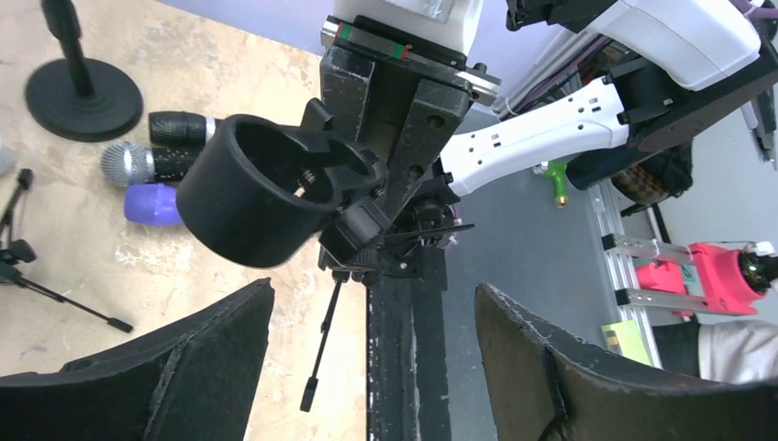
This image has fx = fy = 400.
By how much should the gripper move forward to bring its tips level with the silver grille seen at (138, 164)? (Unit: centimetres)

Approximately 24.9cm

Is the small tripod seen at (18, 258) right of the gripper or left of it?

Left

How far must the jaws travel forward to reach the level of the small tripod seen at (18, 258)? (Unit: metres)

Approximately 0.123m

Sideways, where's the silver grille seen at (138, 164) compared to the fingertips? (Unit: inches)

10.6in left

